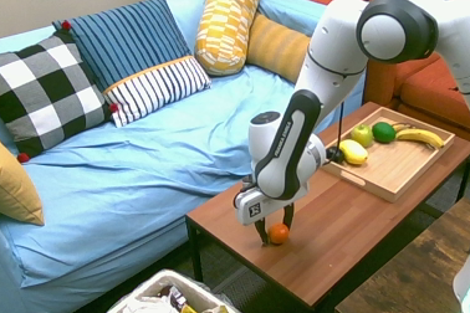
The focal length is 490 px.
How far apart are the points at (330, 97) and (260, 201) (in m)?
0.36
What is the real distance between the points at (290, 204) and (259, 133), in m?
0.25
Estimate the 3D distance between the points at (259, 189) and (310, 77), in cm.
33.8
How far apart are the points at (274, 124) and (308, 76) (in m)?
0.18
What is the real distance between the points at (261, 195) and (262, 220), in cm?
7.8
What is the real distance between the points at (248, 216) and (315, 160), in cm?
22.9
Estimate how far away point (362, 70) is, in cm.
91.0
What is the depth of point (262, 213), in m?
1.17
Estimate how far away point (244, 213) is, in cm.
113.8
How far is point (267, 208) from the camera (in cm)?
117.8
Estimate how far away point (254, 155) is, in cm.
109.9
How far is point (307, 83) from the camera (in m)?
0.91
